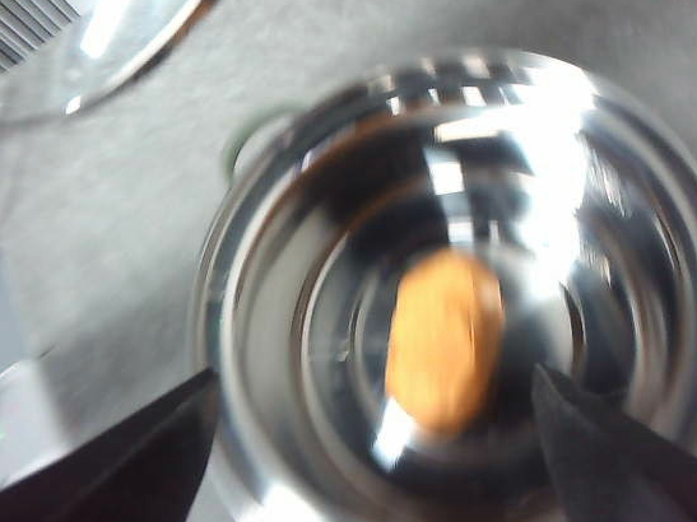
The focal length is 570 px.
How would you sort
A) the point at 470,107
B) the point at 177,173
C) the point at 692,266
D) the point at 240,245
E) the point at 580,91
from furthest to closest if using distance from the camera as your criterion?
the point at 177,173 > the point at 240,245 > the point at 470,107 > the point at 580,91 > the point at 692,266

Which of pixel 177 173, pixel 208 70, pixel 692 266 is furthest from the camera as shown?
pixel 208 70

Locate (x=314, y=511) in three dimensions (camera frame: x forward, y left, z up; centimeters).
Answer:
(24.1, 1.4, -10.3)

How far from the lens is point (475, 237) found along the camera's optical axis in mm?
344

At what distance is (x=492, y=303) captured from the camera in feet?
0.927

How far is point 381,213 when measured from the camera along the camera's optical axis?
352mm

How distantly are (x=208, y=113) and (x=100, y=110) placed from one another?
0.388 ft

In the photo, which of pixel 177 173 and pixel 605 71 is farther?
pixel 177 173

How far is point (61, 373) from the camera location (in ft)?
1.499

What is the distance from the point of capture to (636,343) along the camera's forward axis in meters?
0.278

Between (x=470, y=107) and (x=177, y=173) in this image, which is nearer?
(x=470, y=107)

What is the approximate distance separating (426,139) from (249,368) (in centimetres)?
15.0

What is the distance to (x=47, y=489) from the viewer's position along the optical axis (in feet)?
0.263

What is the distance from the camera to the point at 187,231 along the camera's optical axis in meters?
0.469

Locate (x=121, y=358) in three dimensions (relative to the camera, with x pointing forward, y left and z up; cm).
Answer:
(44.6, 17.0, -7.3)

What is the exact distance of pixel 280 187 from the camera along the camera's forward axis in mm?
302

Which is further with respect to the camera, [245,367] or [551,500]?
[245,367]

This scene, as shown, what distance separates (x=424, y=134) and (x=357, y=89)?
42 millimetres

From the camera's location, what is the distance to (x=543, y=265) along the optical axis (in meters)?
0.327

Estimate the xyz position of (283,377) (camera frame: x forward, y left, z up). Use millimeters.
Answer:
(317, 35, -63)

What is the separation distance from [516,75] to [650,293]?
0.116 metres

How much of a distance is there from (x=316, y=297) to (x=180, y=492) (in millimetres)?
251

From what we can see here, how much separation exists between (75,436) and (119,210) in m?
0.182
